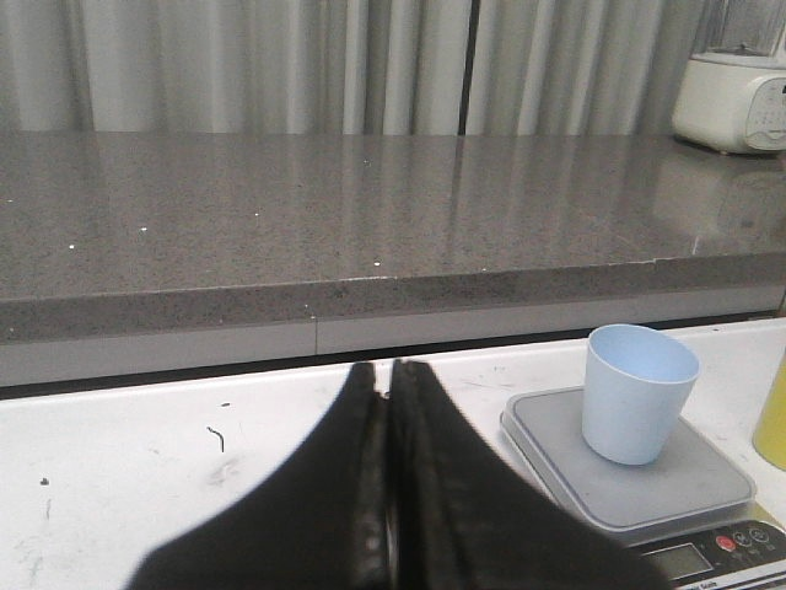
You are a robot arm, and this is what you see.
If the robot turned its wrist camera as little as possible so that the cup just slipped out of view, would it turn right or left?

left

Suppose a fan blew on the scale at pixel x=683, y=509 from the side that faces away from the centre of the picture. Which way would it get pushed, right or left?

left

